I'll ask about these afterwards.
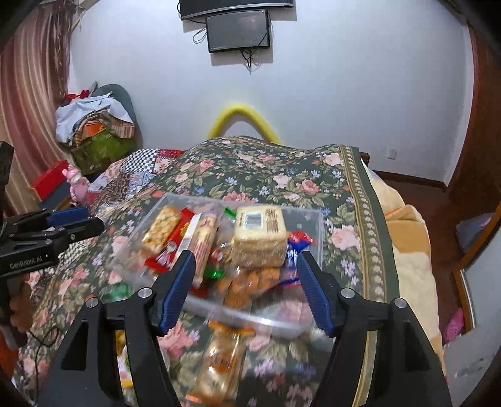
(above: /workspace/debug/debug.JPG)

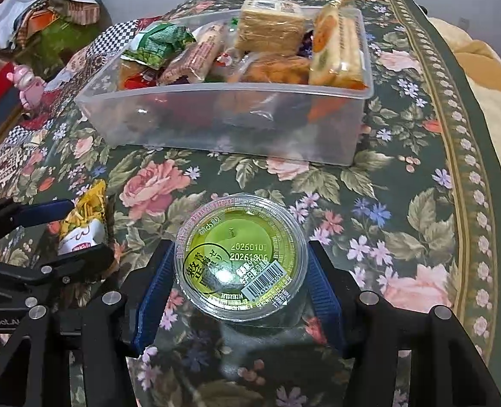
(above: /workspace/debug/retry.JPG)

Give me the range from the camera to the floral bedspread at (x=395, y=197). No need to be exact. 16 cm
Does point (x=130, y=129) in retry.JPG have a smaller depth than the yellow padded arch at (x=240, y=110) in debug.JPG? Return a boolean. True
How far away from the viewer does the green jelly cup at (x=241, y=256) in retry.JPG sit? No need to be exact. 11 cm
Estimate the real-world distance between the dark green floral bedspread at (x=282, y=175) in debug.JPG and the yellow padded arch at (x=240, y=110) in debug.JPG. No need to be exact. 97 cm
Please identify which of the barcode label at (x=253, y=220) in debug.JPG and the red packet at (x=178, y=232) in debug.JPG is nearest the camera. The barcode label
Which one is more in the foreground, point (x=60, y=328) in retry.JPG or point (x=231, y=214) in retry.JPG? Point (x=60, y=328) in retry.JPG
